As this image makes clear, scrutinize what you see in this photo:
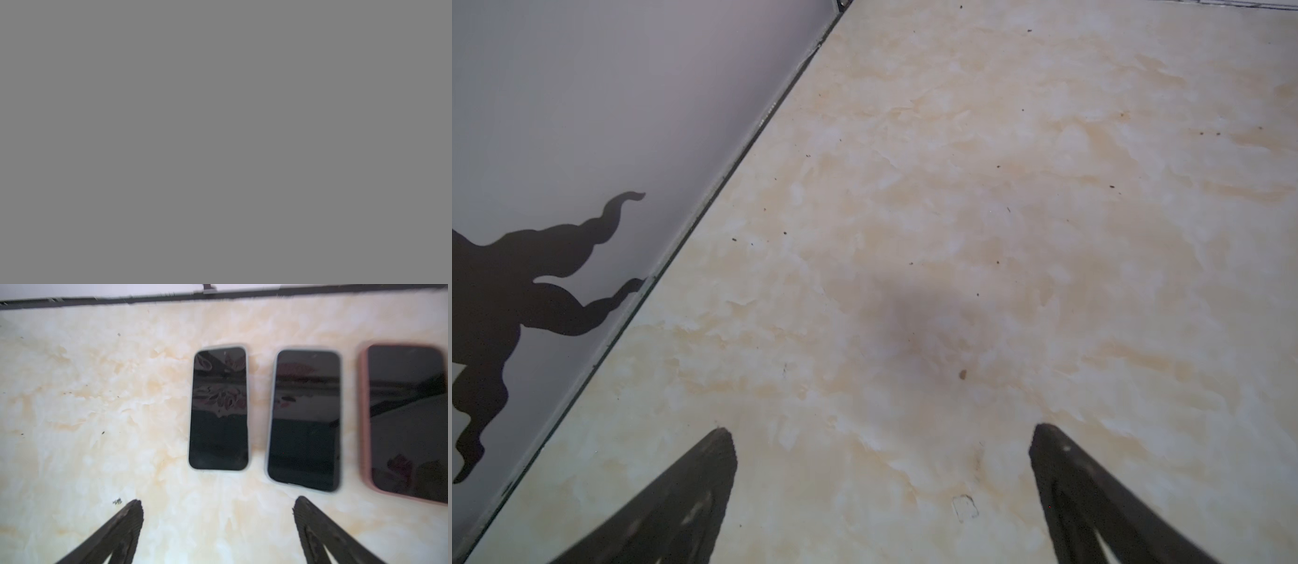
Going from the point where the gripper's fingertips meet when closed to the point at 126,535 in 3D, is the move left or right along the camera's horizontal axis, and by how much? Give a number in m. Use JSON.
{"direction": "left", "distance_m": 0.045}

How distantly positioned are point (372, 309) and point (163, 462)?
0.32 m

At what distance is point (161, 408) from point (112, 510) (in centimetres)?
13.2

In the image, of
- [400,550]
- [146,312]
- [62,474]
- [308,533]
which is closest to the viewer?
[308,533]

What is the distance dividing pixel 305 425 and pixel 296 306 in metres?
0.16

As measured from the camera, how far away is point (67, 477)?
0.22 m

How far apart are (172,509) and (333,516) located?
0.17 meters

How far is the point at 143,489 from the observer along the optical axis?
194 mm

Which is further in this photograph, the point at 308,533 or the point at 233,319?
the point at 233,319

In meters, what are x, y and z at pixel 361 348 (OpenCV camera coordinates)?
(0.175, -0.078, 0.190)

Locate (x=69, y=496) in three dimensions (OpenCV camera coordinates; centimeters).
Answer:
(-19.8, 9.9, 21.0)

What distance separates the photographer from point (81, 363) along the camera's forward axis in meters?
0.27

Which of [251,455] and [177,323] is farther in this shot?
[177,323]

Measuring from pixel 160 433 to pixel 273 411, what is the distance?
14.7 centimetres

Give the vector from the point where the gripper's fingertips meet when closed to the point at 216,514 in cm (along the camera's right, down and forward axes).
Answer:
(0.0, 5.0, 7.8)

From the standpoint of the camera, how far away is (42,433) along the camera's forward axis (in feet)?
0.80

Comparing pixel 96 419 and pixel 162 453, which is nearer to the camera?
pixel 162 453

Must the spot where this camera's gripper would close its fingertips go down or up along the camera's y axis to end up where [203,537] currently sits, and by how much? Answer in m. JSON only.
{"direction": "down", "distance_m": 0.071}

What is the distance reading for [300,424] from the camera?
0.17m

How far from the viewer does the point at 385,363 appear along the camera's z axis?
6.73 inches

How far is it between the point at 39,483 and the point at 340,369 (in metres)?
0.42

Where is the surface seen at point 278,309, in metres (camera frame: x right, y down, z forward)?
(0.088, -0.142, 0.223)

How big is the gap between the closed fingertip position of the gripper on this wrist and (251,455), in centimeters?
9.9

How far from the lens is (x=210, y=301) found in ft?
0.82

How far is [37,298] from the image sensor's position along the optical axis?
0.35 metres

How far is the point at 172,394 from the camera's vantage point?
0.726ft

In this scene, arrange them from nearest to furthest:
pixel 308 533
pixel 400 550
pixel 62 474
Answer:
pixel 308 533 < pixel 400 550 < pixel 62 474
